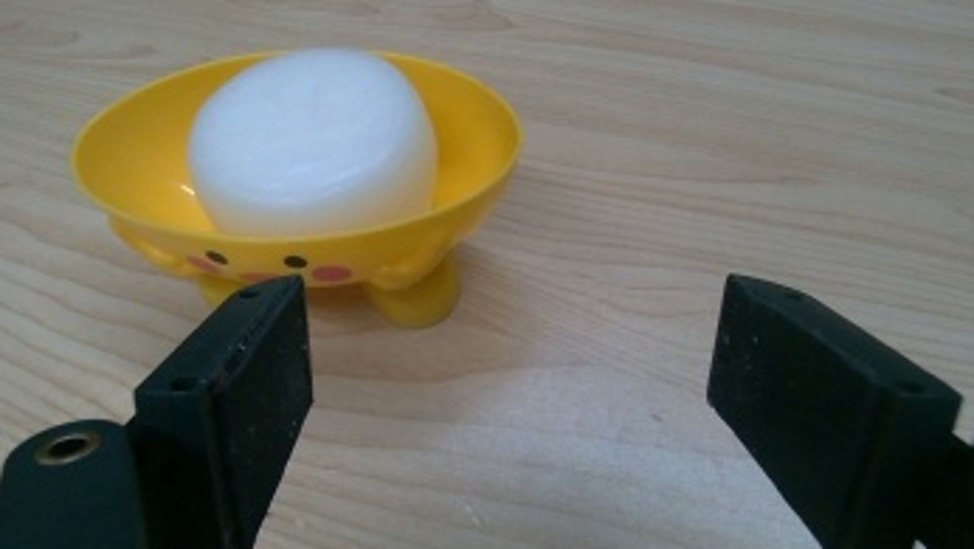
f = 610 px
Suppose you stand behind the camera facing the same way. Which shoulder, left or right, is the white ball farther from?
Right.

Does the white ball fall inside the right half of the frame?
No.

